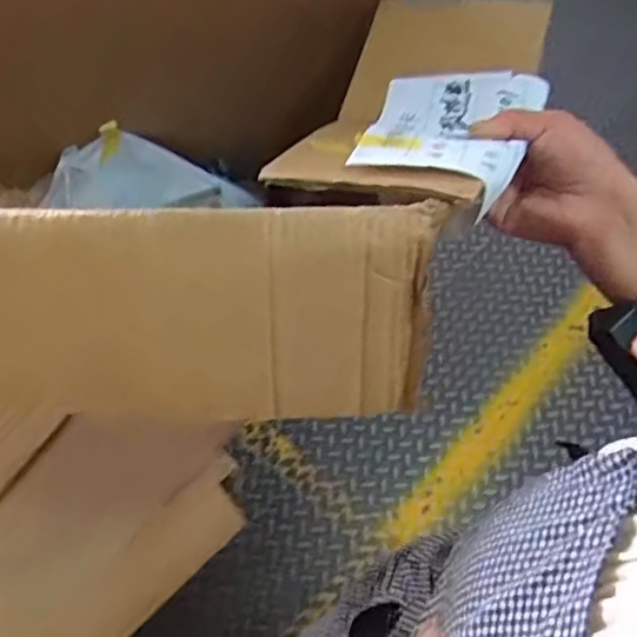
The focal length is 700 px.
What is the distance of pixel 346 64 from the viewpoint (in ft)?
2.157

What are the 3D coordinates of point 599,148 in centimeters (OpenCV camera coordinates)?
(17.9, -10.8, 44.3)

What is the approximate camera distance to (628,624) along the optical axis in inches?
9.58

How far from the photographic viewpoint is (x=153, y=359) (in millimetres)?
403

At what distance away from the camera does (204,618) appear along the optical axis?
51.36 inches

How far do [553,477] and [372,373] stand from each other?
0.417 feet

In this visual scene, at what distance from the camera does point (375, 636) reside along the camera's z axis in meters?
0.481

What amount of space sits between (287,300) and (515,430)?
1353mm

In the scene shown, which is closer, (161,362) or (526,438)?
(161,362)

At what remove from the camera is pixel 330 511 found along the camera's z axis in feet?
4.639

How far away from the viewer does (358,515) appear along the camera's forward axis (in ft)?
4.654

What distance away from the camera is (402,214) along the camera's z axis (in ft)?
1.215

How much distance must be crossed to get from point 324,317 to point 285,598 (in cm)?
109.5

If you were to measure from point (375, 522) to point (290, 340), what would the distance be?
3.597 ft

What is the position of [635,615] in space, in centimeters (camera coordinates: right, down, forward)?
(11.0, 10.3, 24.3)

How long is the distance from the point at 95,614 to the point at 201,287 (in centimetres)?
87.2

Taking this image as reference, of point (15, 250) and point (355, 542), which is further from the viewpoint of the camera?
point (355, 542)

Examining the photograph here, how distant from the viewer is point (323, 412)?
42.1 cm

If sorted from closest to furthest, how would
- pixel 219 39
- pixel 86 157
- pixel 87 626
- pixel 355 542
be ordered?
pixel 219 39 < pixel 86 157 < pixel 87 626 < pixel 355 542

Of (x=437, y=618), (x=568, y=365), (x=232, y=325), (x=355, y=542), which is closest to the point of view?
(x=437, y=618)

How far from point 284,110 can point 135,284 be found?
1.340 feet

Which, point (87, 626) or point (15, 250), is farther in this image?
point (87, 626)

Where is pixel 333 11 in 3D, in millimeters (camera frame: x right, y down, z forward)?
(12, -250, 569)
